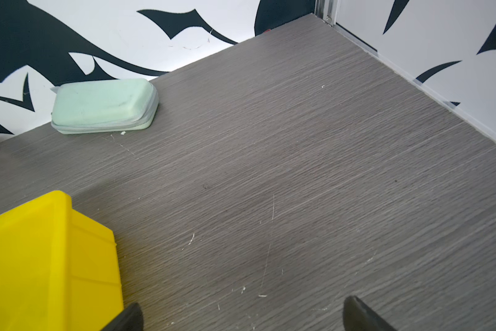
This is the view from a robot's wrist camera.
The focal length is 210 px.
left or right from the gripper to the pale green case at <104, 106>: Left
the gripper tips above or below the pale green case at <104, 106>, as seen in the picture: Below
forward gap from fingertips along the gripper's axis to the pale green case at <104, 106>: 0.247 metres
